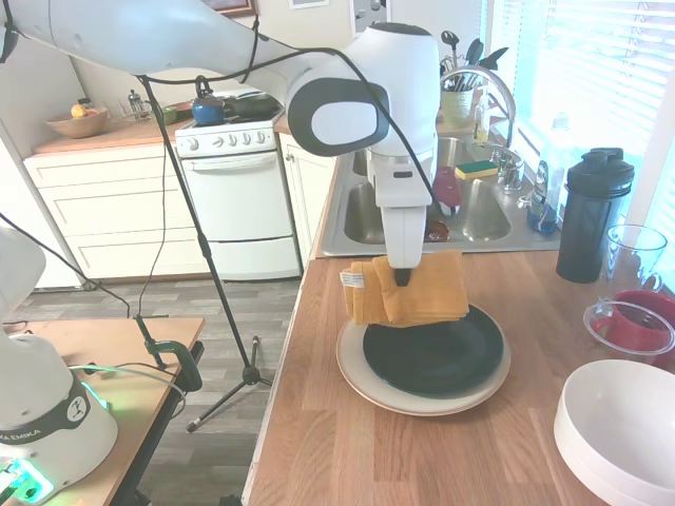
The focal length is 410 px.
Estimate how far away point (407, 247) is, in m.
0.475
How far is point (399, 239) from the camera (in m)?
0.473
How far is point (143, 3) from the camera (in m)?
0.360
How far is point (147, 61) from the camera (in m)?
0.397
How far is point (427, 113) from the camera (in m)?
0.447
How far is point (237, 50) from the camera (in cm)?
48.2
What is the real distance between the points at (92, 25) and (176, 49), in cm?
8.1
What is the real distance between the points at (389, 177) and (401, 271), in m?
0.177
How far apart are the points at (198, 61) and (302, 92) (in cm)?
14.1
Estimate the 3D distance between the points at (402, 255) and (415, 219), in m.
0.046
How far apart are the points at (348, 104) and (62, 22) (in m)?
0.259
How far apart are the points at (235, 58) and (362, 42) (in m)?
0.161
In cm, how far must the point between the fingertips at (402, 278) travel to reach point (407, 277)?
1.9
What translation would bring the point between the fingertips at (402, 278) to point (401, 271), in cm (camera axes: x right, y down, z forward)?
-0.6, -1.3, -2.6
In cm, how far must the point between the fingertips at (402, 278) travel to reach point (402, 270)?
3.2
